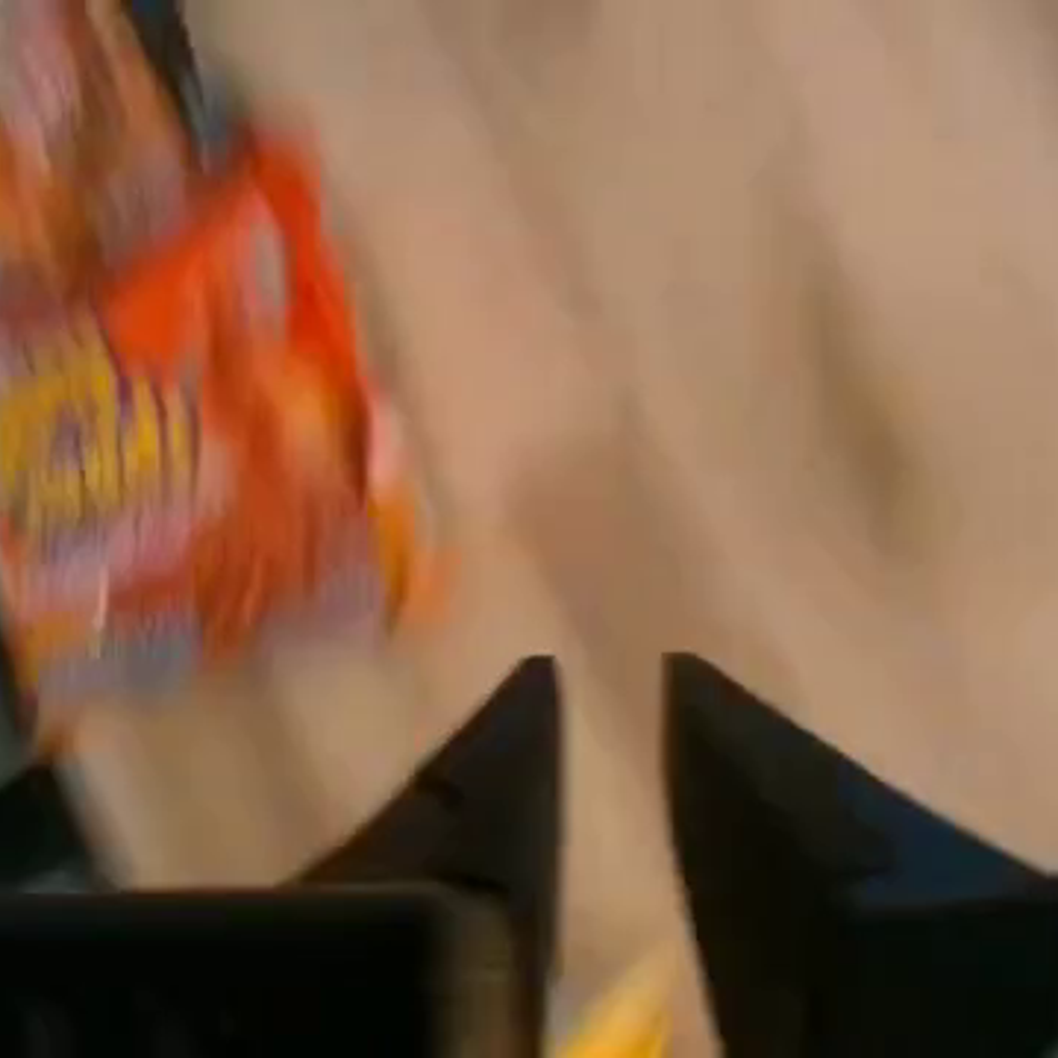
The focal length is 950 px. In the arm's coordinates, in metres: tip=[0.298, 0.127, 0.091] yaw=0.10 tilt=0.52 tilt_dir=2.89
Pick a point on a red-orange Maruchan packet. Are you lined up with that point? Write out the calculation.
Red-orange Maruchan packet: at (186, 430)
Spot straight below the gripper: (811, 544)
Gap right in the image: about -0.131 m
Gap up in the image: about 0.020 m
Image right, in the arm's axes = (cos(yaw), sin(yaw)) = (cos(0.10), sin(0.10)) = (0.995, 0.100)
Image up, in the arm's axes = (-sin(yaw), cos(yaw)) = (-0.100, 0.995)
Move = gap right * image right + gap up * image up = -0.131 * (0.995, 0.100) + 0.020 * (-0.100, 0.995) = (-0.132, 0.007) m
Target = tip + move = (0.298, 0.127) + (-0.132, 0.007) = (0.166, 0.134) m
Distance to move = sqrt((-0.132)^2 + 0.007^2) = 0.132 m
Lined up (within 0.02 m)? 0.132 >= 0.02, so no
